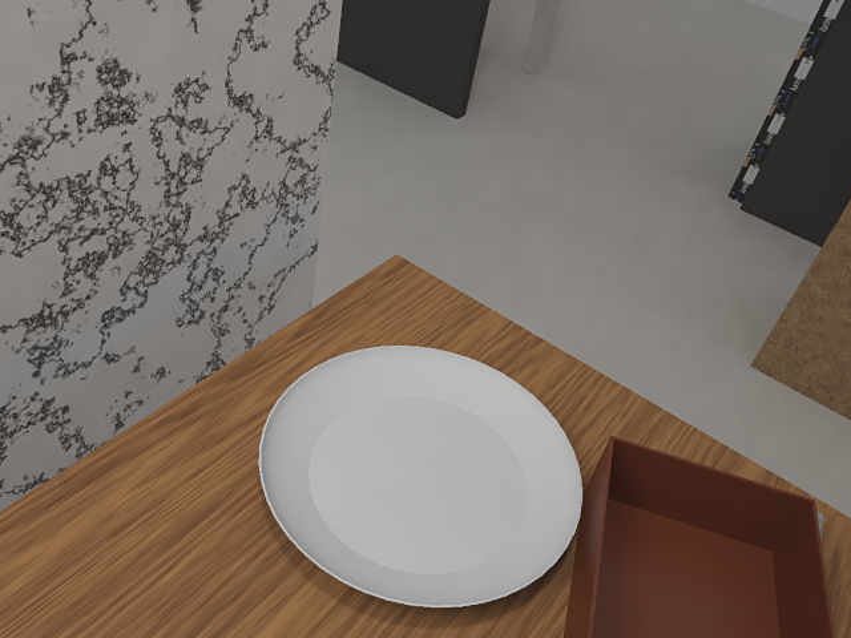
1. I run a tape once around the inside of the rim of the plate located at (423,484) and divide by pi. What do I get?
23 cm
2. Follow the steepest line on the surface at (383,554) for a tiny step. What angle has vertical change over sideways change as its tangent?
0°
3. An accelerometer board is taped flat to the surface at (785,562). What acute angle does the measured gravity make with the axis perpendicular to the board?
90°
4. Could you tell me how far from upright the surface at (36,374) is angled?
0°
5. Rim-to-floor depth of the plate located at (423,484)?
2 cm
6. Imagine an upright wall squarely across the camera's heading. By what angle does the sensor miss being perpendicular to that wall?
50°
